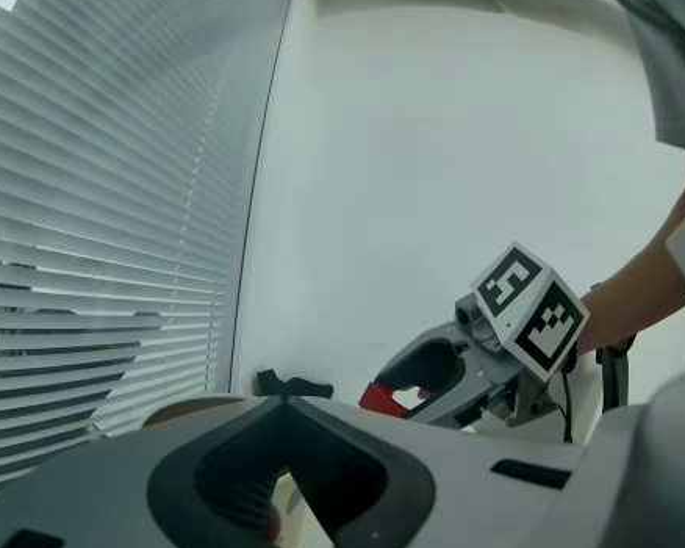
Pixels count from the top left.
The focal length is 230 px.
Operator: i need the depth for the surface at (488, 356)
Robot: Roughly 18.1 cm.
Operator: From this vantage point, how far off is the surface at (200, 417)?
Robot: The depth is 7.0 cm.
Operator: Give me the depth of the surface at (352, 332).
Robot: About 62.2 cm from the camera.
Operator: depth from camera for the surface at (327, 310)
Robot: The camera is 62.1 cm from the surface at (327, 310).
